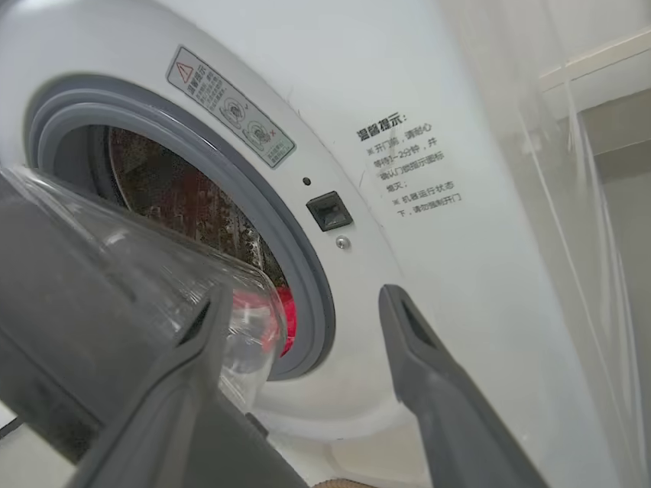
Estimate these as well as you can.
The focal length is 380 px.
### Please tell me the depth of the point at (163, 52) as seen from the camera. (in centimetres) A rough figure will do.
~20 cm.

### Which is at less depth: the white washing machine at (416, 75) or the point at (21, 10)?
The white washing machine at (416, 75).

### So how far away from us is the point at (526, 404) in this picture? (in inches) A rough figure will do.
~9 in.

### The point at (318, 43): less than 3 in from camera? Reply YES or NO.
NO.

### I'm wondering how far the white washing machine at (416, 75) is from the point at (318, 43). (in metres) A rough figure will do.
~0.04 m.

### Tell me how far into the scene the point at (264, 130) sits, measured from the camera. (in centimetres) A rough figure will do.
~21 cm.

